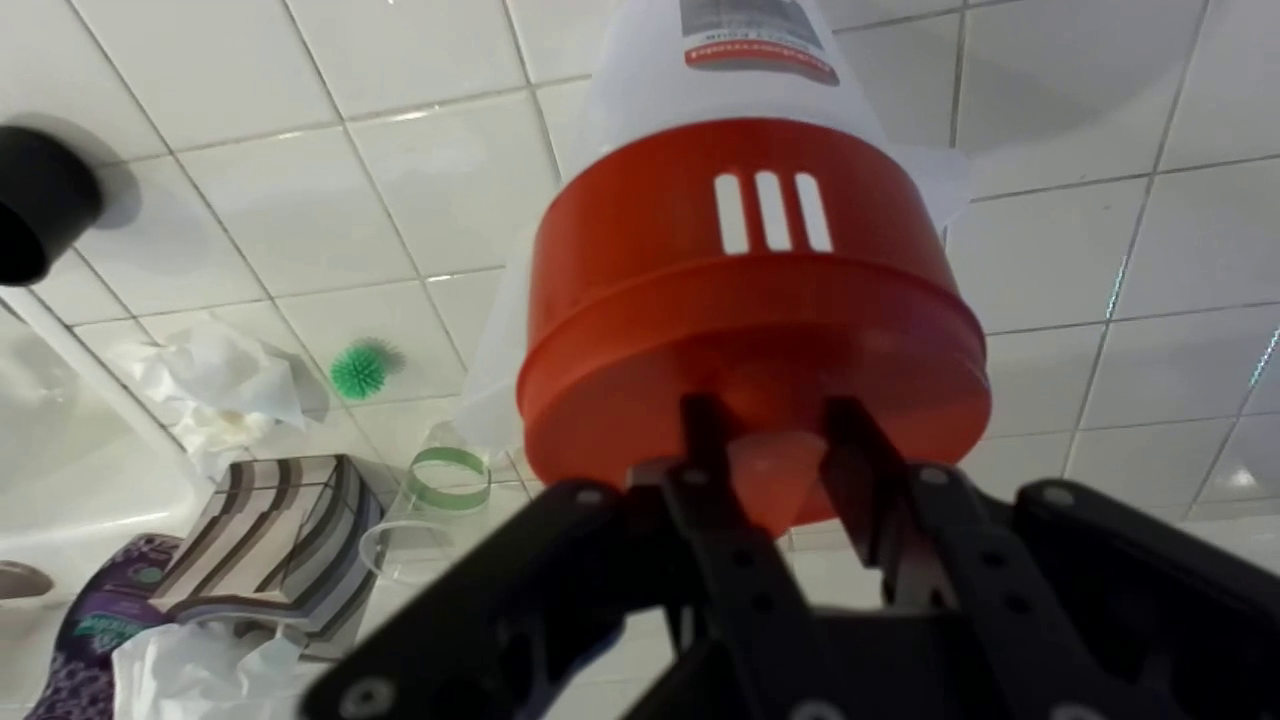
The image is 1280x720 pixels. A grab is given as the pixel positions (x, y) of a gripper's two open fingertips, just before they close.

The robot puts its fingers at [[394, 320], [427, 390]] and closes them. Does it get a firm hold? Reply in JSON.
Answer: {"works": false, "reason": "misses"}

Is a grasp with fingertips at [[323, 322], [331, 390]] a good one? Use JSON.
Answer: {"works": false, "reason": "slips"}

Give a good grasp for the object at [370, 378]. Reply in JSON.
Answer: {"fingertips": [[325, 345], [401, 377]]}

